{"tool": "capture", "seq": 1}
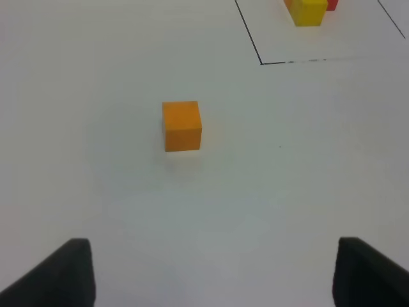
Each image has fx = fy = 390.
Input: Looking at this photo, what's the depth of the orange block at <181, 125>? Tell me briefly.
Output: Somewhere near 41.0 cm.
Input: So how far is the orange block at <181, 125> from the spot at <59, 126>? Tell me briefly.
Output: Best guess: 15.0 cm.
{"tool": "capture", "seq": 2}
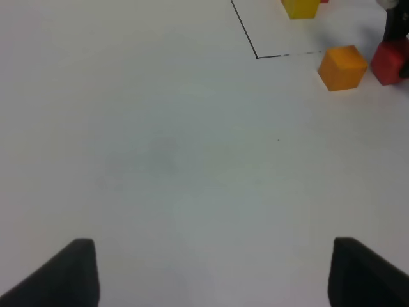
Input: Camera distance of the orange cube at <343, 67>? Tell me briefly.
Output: Approximately 48.1 cm.
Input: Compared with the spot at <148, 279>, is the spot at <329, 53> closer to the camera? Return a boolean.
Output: false
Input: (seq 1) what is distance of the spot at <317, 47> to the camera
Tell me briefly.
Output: Around 56.9 cm.
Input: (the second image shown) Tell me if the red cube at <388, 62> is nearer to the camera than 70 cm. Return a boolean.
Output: true
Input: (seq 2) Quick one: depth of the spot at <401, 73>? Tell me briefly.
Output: 49.1 cm, roughly.
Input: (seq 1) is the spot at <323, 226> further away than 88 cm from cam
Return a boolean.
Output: false
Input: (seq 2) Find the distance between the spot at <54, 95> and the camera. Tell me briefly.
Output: I'd say 47.9 cm.
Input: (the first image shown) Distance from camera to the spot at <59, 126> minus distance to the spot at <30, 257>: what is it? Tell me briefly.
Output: It's 9.3 cm farther away.
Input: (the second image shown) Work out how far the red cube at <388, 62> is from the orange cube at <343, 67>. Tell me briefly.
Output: Around 6.4 cm.
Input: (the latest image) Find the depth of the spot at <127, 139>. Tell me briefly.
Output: Maybe 44.5 cm.
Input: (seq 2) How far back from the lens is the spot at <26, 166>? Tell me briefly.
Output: Its depth is about 41.7 cm.
